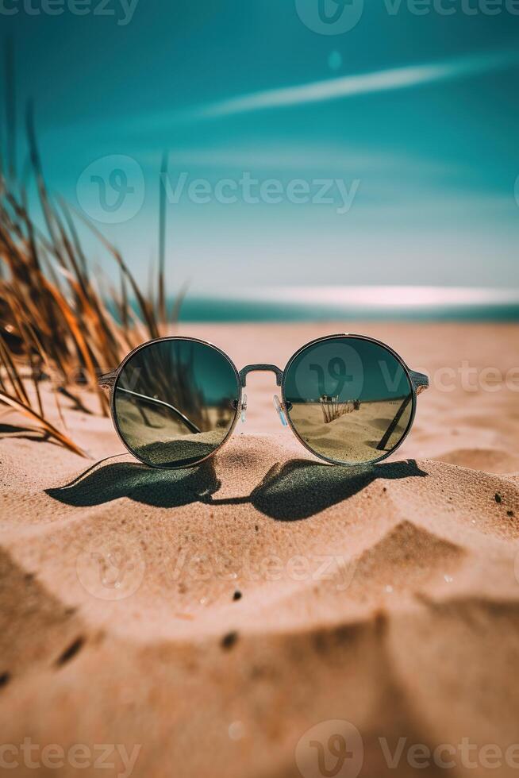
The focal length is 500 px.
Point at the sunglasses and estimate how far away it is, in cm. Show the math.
Location: (313, 399)
Edges: (110, 402), (427, 385)
Size in pixels = √((427 - 110)² + (402 - 385)²) = 317 px
Real size ≈ 13.8 cm
Distance from the camera = focal length × real size / size in pixels = 500 × 13.8 / 317 = 21.8 cm
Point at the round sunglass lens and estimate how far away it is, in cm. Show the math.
Location: (348, 398)
Edges: (296, 356), (399, 441)
Size in pixels = √((399 - 296)² + (441 - 356)²) = 134 px
Real size ≈ 5.8 cm
Distance from the camera = focal length × real size / size in pixels = 500 × 5.8 / 134 = 21.6 cm
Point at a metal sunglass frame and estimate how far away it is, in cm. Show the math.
Location: (281, 375)
Edges: (102, 387), (426, 387)
Size in pixels = 426 - 102 = 324 px
Real size ≈ 13.7 cm
Distance from the camera = focal length × real size / size in pixels = 500 × 13.7 / 324 = 21.1 cm
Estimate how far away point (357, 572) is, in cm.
14.1
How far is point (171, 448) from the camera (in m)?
0.213
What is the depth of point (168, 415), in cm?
23.0
